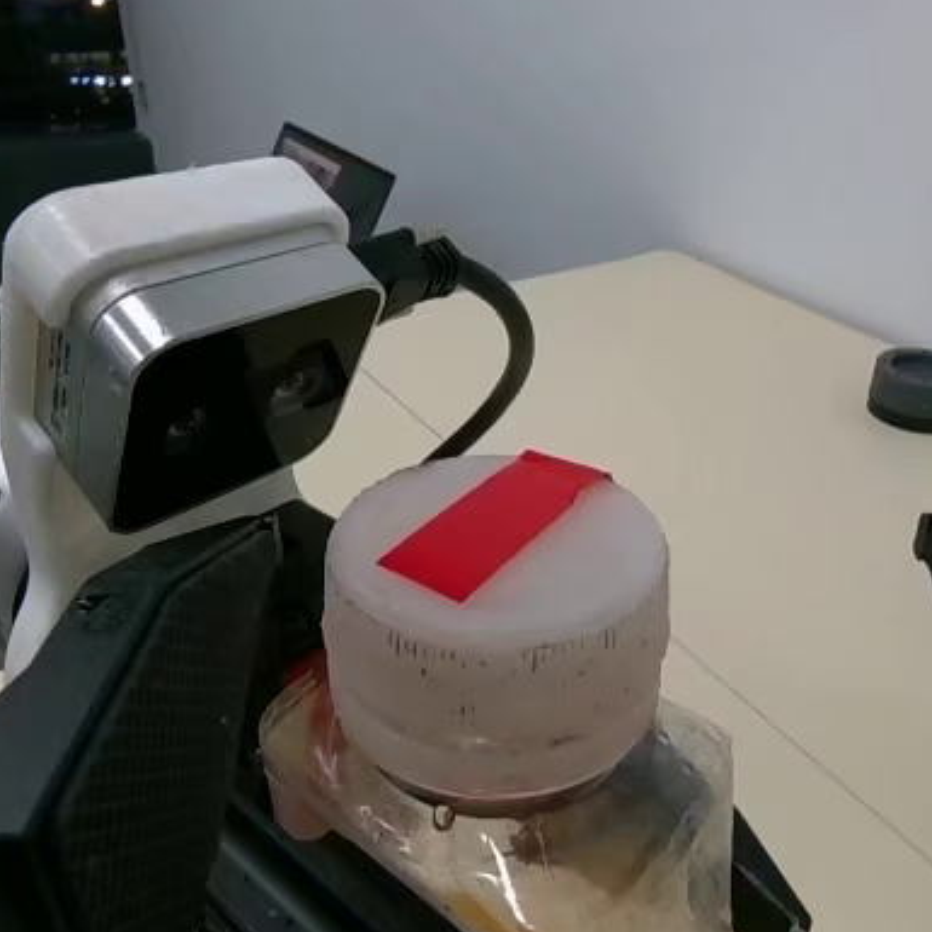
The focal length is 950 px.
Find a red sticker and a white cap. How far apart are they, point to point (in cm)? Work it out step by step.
Red sticker: pixel (475, 538), depth ≈ 9.9 cm
White cap: pixel (507, 695), depth ≈ 9.0 cm
Gap in the image plane ≈ 1.4 cm
Depth gap = 9.9 − 9.0 = 0.9 cm
Distance = √(gap in the image plane² + depth gap²) = √(1.4² + 0.9²) = 1.7 cm
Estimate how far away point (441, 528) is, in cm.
10.2
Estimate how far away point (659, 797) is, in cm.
10.8
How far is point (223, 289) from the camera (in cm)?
11.9
